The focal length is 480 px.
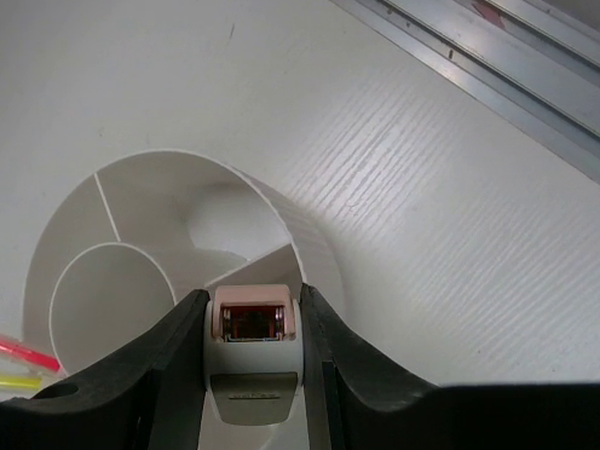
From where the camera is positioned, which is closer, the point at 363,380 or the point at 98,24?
the point at 363,380

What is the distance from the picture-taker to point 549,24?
275 mm

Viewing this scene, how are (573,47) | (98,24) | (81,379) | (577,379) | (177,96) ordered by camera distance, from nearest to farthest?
(81,379), (577,379), (573,47), (177,96), (98,24)

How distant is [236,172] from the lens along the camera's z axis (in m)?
0.198

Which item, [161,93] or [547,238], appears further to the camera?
[161,93]

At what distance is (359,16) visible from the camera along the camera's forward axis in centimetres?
30.0

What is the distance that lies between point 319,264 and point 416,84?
0.127 m

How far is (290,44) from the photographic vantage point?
0.993 feet

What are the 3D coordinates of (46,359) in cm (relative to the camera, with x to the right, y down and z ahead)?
(-11.5, 6.1, 20.8)

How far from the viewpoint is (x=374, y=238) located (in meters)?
0.274

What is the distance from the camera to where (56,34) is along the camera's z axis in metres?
0.363

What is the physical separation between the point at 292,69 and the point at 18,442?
29.3cm

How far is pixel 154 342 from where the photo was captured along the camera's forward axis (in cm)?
9.4

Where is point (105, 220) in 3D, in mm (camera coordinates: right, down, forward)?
(-99, -2, 238)

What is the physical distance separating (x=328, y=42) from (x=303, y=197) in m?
0.096

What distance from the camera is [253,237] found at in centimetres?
28.5

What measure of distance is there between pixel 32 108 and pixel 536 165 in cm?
35.5

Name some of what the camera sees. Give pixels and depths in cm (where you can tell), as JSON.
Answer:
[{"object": "round white tub", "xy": [65, 246], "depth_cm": 23.4}, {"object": "metal rail", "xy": [489, 52], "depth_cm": 28.0}, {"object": "small pink-and-grey eraser", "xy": [254, 348]}]
